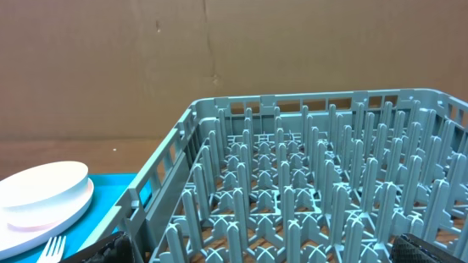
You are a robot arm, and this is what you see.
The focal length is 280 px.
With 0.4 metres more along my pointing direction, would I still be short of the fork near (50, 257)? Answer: no
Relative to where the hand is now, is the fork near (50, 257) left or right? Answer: Left, that's it.
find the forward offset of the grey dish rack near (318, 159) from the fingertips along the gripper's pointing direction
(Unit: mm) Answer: 276 millimetres or so.
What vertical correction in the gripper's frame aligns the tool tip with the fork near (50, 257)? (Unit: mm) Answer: The gripper's vertical error to the fork near (50, 257), expressed in its own frame, is 180 millimetres down.
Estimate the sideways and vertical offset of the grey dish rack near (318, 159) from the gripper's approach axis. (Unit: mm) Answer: The gripper should go 78 millimetres to the right and 107 millimetres down.
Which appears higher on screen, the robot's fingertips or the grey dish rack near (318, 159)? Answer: The grey dish rack near (318, 159) is higher in the picture.
